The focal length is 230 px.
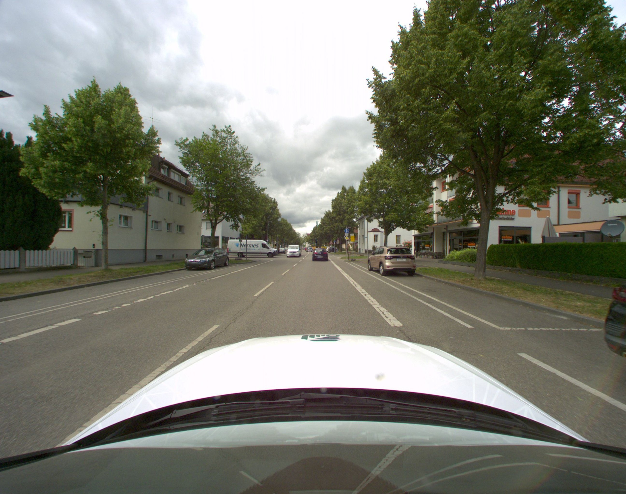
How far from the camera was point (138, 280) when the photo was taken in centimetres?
1105

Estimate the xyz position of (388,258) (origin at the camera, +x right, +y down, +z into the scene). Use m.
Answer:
(3.68, 0.64, 12.05)

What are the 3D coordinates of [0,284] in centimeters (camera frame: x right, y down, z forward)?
(-1076, 130, 796)

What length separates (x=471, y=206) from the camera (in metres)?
12.1

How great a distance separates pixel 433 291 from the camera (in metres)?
7.98

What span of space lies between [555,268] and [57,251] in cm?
2454

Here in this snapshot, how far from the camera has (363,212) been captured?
24089 millimetres

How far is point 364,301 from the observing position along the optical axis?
651 centimetres

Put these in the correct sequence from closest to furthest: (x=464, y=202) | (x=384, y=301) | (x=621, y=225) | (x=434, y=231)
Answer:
1. (x=384, y=301)
2. (x=464, y=202)
3. (x=621, y=225)
4. (x=434, y=231)

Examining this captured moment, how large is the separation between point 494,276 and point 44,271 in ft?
70.6

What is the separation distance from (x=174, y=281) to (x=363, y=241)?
44585 mm

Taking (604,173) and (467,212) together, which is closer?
(604,173)

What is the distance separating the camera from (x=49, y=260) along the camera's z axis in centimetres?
1232

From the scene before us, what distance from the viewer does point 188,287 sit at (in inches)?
346

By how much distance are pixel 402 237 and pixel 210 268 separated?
41.6m

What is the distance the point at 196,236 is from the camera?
1047 inches

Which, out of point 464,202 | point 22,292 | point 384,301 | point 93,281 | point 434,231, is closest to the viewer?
point 384,301

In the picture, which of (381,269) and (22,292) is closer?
(22,292)

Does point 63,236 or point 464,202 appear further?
point 63,236

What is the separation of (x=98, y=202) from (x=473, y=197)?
18321 mm

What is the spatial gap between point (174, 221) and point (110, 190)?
10675mm

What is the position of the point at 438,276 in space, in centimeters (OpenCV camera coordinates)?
(585, 147, 1129)

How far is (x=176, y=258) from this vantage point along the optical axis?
2308 cm
